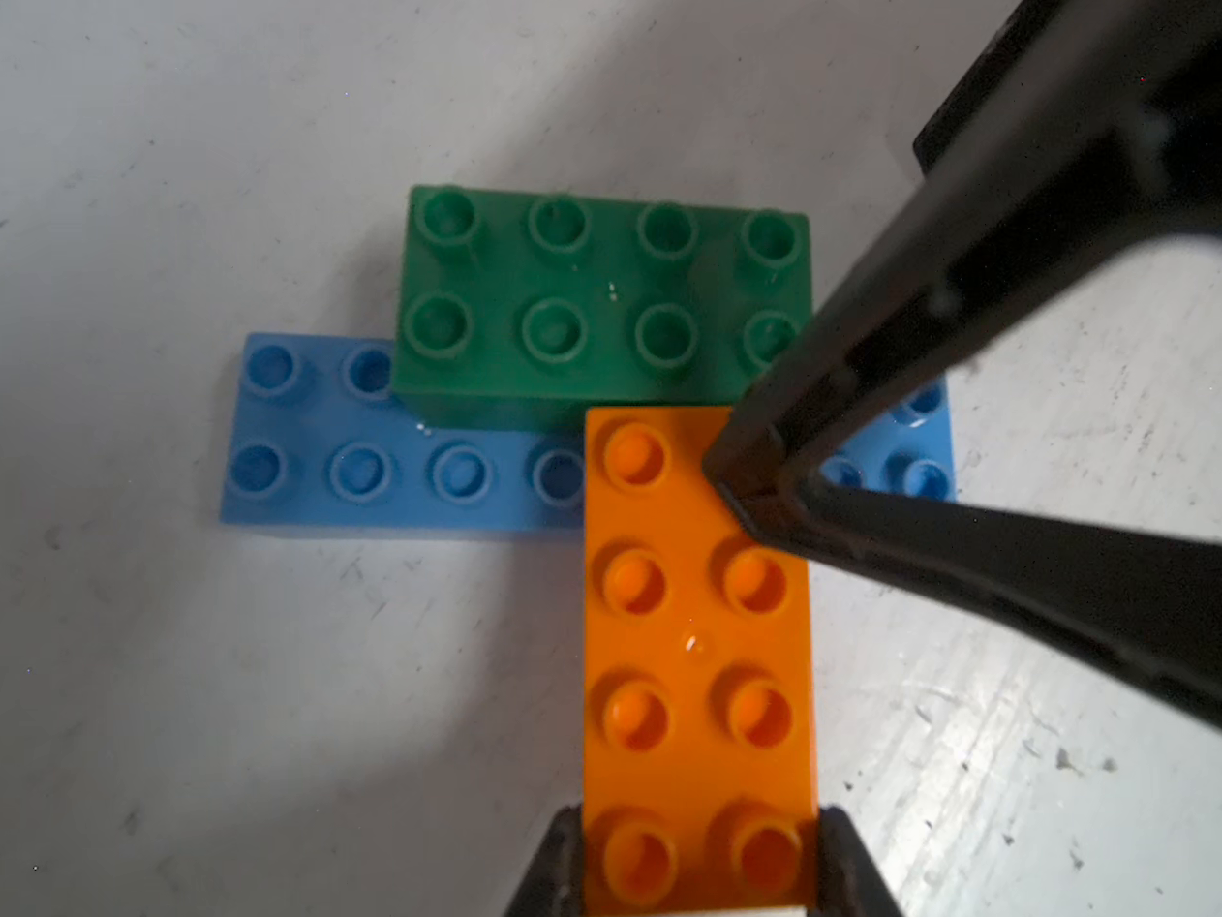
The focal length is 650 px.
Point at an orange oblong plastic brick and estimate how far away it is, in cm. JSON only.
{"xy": [698, 812], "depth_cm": 8.5}
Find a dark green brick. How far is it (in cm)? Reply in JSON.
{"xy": [569, 304], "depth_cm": 9.7}
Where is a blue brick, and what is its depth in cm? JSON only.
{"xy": [337, 466], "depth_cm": 10.7}
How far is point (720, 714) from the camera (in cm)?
8.8
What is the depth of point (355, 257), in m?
0.136
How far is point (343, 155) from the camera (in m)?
0.140
